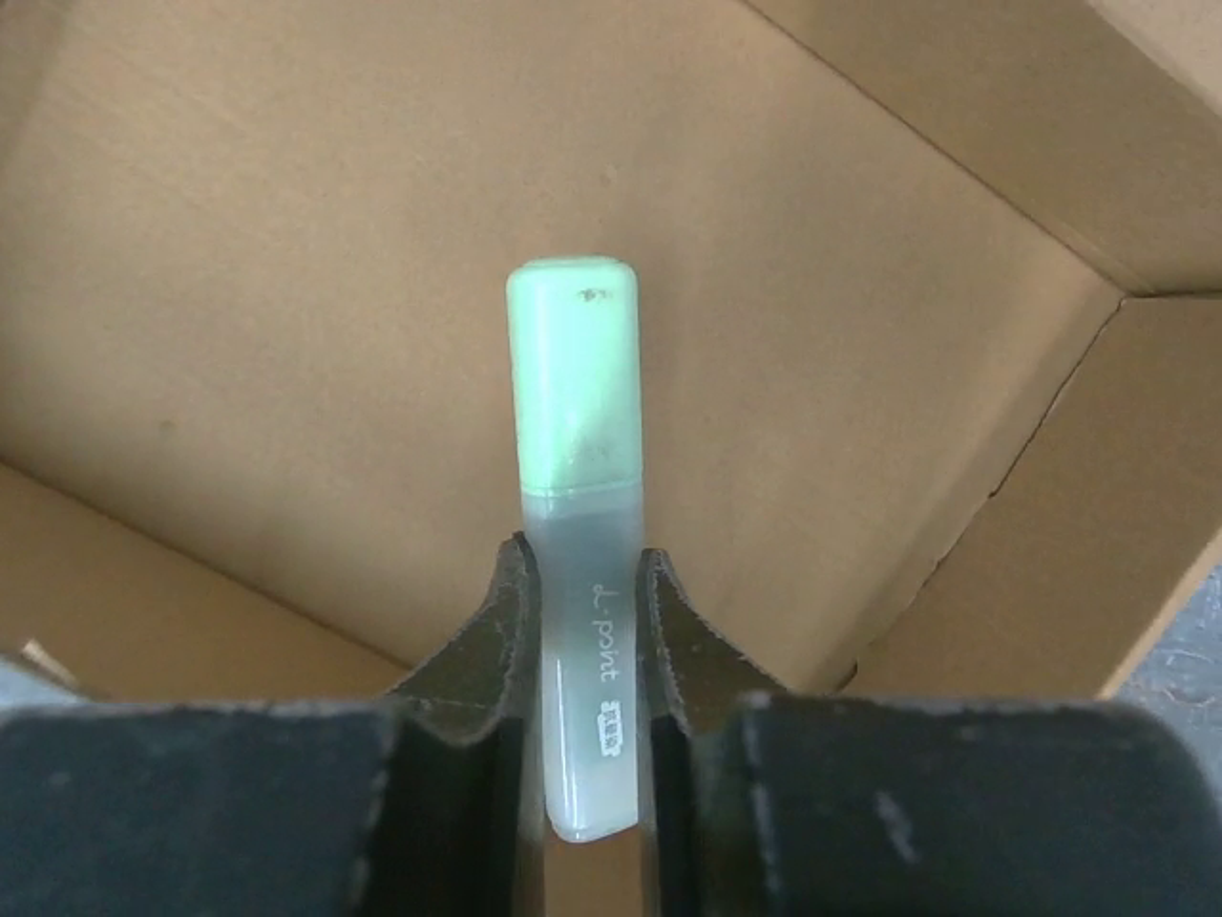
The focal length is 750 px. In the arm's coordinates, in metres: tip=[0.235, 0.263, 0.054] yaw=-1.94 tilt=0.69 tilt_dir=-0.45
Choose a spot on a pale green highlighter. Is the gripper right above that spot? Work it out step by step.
Pale green highlighter: pixel (571, 442)
Spot straight below the gripper: (598, 564)
Gap right in the picture ~ -0.005 m
Gap up in the picture ~ 0.027 m
Picture right, in the arm's axes = (cos(yaw), sin(yaw)) = (cos(-1.94), sin(-1.94)) = (-0.361, -0.933)
Picture up, in the arm's axes = (-sin(yaw), cos(yaw)) = (0.933, -0.361)
Move = gap right * picture right + gap up * picture up = -0.005 * (-0.361, -0.933) + 0.027 * (0.933, -0.361) = (0.027, -0.005) m
Target = tip + move = (0.235, 0.263) + (0.027, -0.005) = (0.262, 0.258) m
Distance to move = sqrt(0.027**2 + (-0.005)**2) = 0.027 m
Lined up (within 0.02 m)? 0.027 >= 0.02, so no
